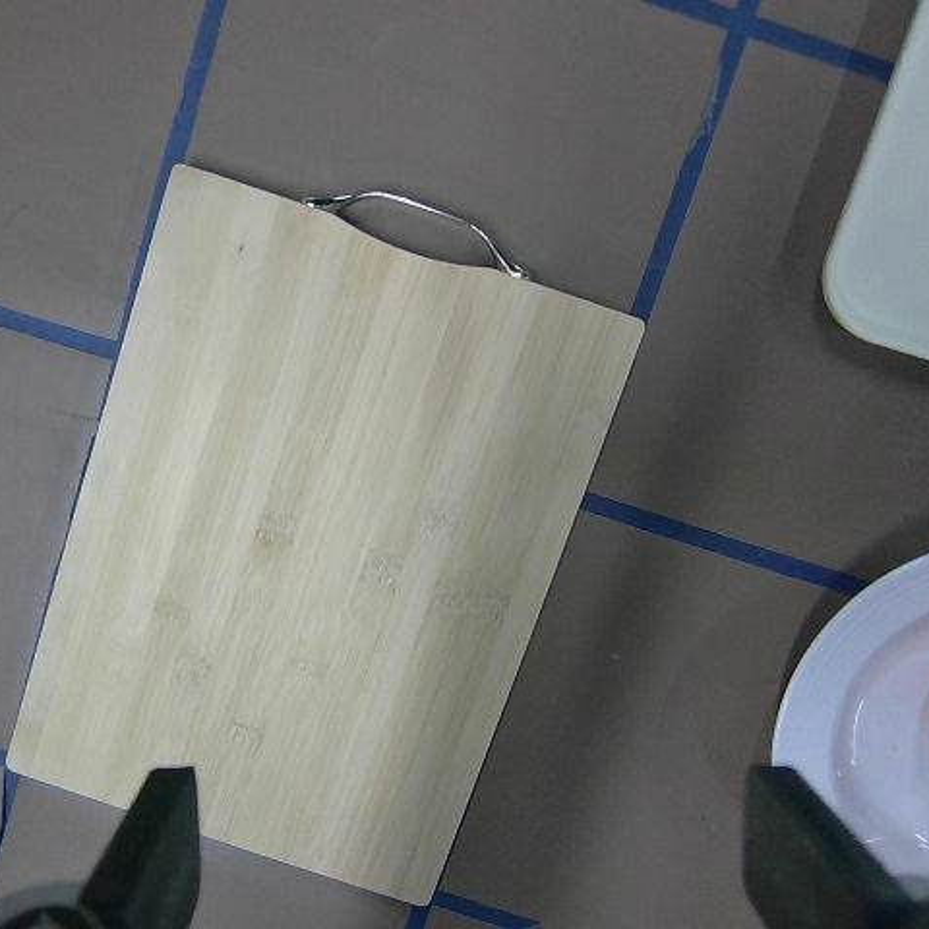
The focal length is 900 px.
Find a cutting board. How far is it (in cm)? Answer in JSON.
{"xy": [353, 434], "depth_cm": 45.4}
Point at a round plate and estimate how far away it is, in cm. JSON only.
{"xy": [856, 724], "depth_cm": 46.0}
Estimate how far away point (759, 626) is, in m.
0.469
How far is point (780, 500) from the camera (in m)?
0.458
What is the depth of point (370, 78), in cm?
43.5
